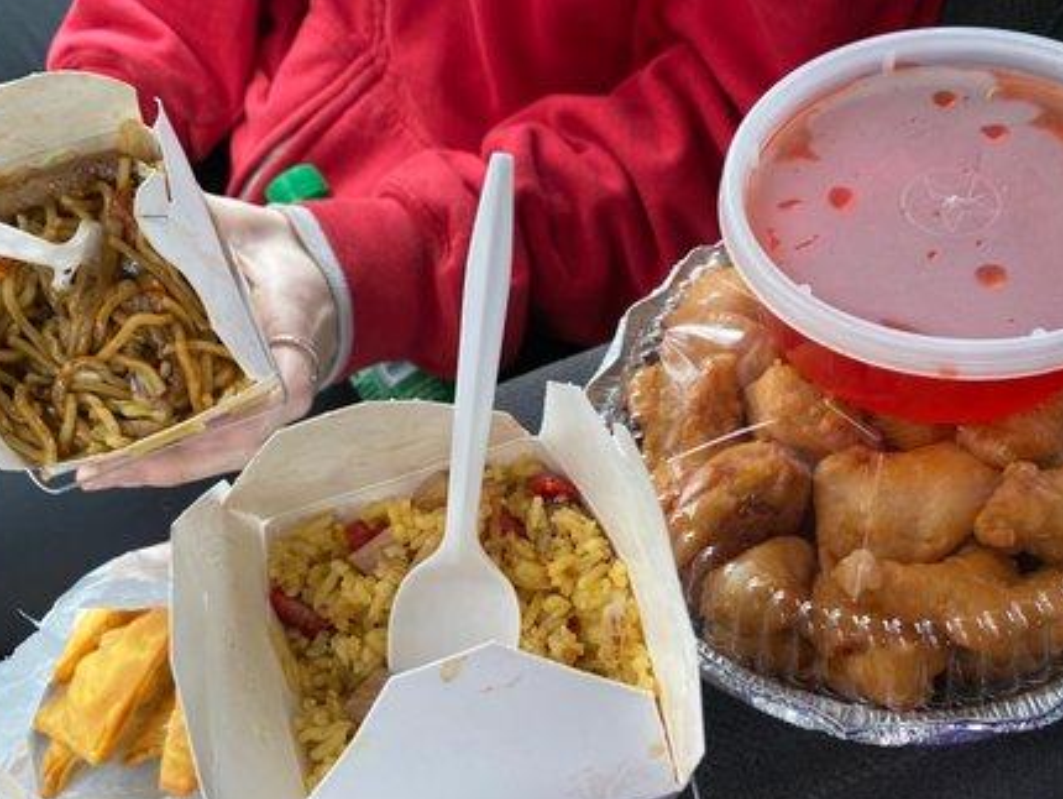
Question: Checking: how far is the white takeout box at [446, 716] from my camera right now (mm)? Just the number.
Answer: 458

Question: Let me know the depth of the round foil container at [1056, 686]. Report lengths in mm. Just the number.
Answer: 515

